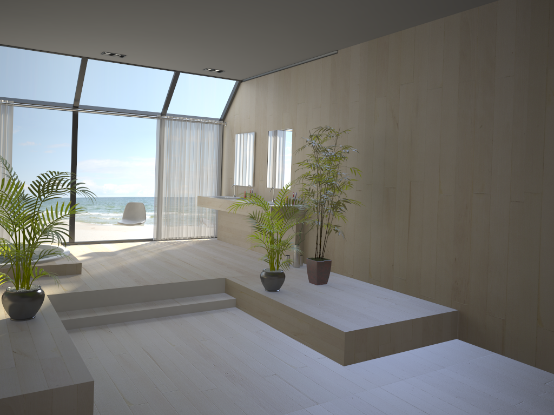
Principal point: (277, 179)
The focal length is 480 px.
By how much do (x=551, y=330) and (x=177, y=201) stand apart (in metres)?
5.87

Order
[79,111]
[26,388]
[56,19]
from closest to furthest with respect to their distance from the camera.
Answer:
[26,388] → [56,19] → [79,111]

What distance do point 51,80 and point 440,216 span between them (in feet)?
51.0

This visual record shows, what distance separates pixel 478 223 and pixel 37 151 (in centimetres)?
1567

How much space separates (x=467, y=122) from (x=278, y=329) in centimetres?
258

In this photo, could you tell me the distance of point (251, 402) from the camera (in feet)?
9.97

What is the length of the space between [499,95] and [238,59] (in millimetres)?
3591

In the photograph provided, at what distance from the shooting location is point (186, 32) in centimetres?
538

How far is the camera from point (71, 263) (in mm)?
5317

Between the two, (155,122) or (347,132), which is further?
(155,122)

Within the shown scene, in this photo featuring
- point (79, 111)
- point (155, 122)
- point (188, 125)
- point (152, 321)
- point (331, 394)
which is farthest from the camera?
point (155, 122)

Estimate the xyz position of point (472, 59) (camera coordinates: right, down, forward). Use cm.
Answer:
(177, -108, 434)

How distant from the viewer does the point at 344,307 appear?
4366mm

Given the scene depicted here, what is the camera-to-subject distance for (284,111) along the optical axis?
273 inches

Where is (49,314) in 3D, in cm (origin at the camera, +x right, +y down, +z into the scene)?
(-184, 110, 387)

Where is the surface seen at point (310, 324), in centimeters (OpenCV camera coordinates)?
(29, 123, 404)

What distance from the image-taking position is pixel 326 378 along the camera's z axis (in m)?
3.44

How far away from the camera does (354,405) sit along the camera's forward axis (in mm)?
3058

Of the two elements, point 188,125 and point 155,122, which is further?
point 155,122

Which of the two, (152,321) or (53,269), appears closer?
(152,321)

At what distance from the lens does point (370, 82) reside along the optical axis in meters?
5.44

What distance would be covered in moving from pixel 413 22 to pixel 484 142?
145cm

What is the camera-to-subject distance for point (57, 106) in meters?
7.16
